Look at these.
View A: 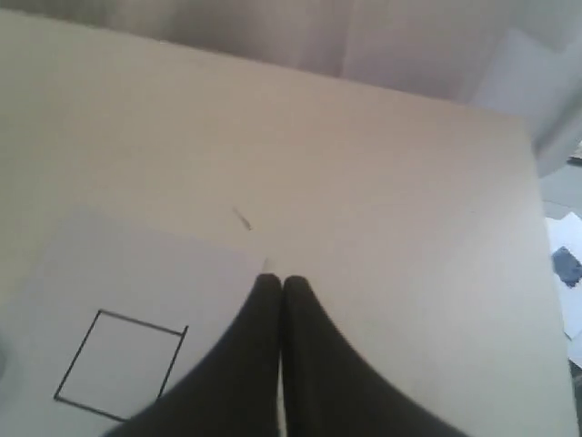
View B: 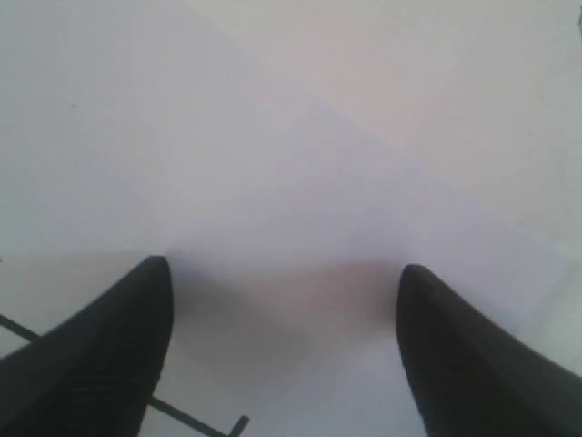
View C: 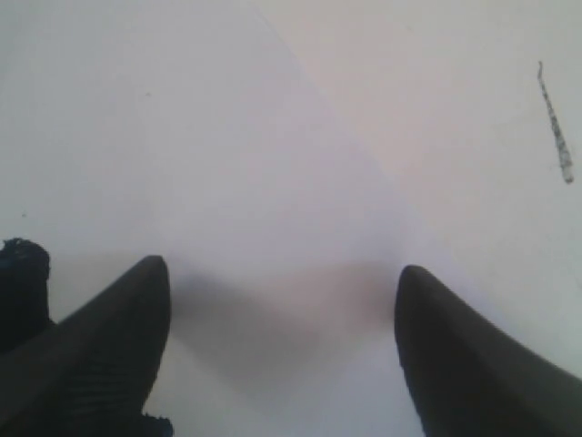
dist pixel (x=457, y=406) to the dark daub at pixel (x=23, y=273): 11.3 cm
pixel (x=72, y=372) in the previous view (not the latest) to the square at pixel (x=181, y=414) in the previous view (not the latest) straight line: 7.0 cm
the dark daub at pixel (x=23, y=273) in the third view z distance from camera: 12.4 cm
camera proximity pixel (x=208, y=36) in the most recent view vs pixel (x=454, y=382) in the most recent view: pixel (x=454, y=382) in the most recent view
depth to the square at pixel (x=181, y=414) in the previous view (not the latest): 12.8 cm
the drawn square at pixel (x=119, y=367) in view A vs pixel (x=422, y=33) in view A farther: pixel (x=422, y=33) in view A
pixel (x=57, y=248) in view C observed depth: 12.4 cm
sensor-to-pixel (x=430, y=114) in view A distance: 64.6 cm
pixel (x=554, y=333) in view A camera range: 45.9 cm
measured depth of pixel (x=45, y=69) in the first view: 63.8 cm
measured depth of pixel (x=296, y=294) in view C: 12.7 cm
